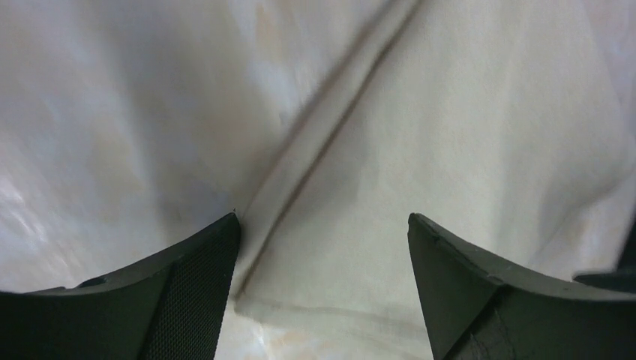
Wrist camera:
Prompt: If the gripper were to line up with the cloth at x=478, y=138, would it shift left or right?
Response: Right.

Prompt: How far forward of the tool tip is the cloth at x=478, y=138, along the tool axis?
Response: 7.2 cm.

